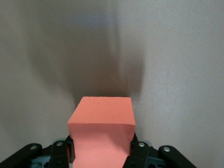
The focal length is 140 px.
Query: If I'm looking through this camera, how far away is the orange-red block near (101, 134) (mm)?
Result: Around 116 mm.
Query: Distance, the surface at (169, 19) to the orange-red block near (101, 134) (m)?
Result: About 0.14 m apart.
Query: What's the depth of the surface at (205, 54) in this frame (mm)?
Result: Its depth is about 152 mm.
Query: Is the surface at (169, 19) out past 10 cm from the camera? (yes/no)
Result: Yes.
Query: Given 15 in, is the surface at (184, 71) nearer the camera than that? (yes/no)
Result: Yes.
